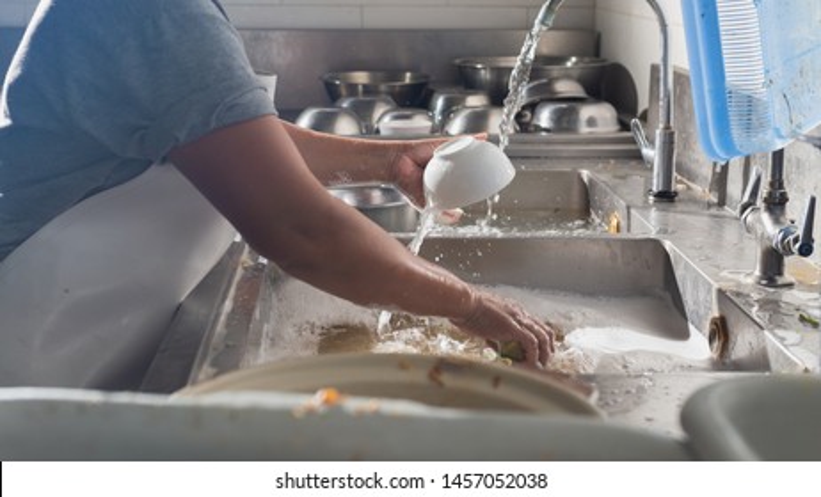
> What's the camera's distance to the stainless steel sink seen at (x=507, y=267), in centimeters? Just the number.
219.2
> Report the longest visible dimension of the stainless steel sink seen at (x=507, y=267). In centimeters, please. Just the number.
65.6
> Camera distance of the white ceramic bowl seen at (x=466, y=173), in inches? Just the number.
76.6
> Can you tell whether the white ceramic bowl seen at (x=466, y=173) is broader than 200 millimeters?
no
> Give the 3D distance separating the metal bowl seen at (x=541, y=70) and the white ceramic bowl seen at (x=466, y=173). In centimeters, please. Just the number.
125.8
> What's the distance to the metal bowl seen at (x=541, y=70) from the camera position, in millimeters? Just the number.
3157
